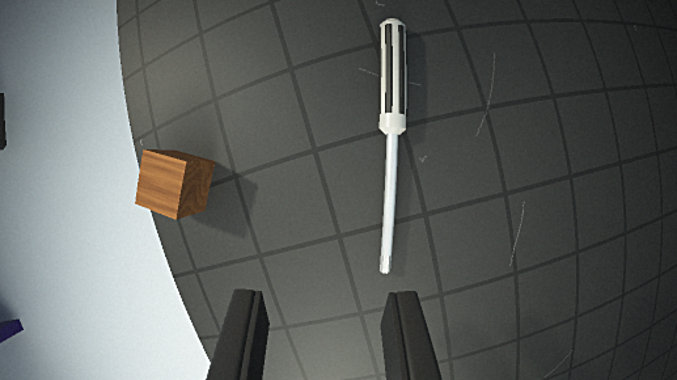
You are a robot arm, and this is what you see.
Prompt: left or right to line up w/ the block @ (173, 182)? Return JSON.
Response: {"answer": "left"}

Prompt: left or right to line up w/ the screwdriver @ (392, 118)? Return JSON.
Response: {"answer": "right"}

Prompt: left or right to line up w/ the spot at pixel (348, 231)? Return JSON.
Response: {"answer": "right"}

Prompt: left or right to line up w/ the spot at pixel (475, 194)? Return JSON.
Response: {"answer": "right"}

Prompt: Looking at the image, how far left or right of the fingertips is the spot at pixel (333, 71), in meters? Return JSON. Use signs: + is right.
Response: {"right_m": 0.003}

